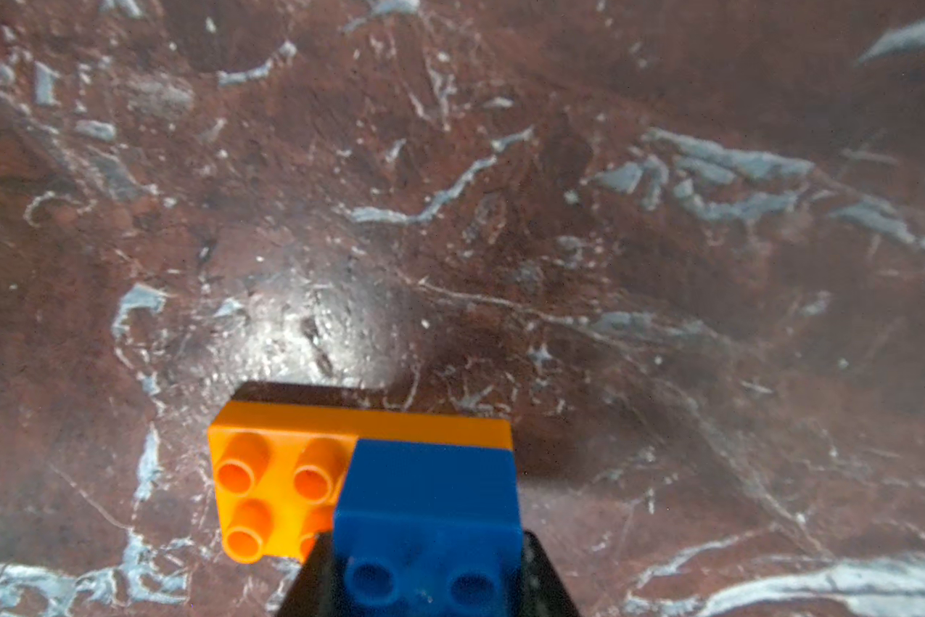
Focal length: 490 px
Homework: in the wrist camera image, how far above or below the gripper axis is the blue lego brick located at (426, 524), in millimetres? 16 mm up
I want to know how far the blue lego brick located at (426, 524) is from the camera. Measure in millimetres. 82 mm
